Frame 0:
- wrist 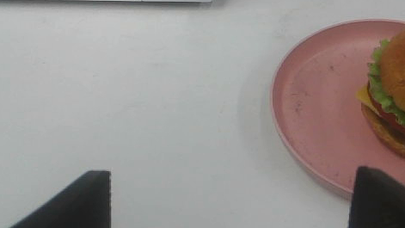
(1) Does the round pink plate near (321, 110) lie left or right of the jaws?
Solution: right
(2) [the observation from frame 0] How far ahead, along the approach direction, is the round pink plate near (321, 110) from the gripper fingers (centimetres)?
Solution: about 28 cm
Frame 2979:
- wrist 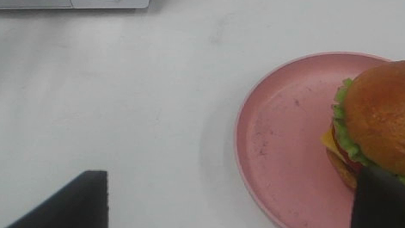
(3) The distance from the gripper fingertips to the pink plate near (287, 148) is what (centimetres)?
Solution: about 28 cm
